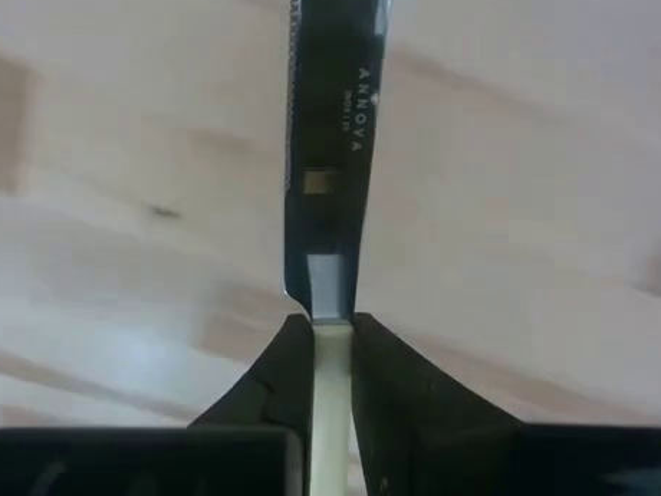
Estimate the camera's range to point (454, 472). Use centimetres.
5.1
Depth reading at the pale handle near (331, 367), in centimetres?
9.7
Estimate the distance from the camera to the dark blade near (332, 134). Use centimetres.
7.6
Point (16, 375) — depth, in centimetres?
19.4
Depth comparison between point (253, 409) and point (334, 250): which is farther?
point (334, 250)
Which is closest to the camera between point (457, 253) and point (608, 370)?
point (457, 253)
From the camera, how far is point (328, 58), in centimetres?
7.0
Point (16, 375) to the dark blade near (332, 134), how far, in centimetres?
19.8
